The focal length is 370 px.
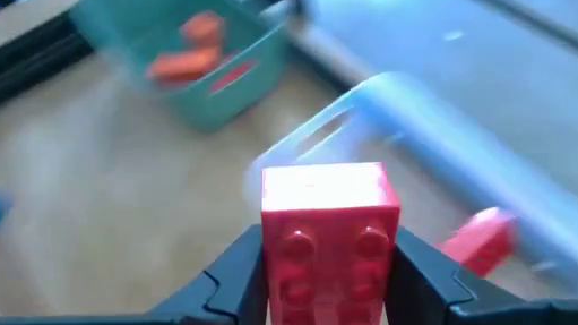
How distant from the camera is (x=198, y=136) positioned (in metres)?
0.365

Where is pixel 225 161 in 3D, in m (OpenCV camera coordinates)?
(-0.060, -0.001, 0.346)

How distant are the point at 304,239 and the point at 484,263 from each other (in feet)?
0.720

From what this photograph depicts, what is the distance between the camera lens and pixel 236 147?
35.3cm

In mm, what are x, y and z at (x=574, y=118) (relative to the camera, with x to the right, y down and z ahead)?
(986, -152, 1276)

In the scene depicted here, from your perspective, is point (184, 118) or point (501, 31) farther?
point (501, 31)

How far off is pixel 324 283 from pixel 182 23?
0.431m

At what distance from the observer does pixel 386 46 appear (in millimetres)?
1535

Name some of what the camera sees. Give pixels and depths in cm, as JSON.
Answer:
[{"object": "red block", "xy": [329, 264], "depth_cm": 8.6}]

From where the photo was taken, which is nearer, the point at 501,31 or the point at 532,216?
the point at 532,216

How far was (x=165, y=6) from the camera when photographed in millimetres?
438

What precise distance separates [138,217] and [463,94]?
4.391ft

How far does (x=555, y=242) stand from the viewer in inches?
10.15

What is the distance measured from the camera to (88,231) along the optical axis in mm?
324

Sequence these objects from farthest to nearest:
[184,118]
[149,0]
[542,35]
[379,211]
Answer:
[542,35], [149,0], [184,118], [379,211]

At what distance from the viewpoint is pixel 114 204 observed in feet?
1.103

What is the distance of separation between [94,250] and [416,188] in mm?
283

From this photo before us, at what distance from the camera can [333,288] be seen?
89mm
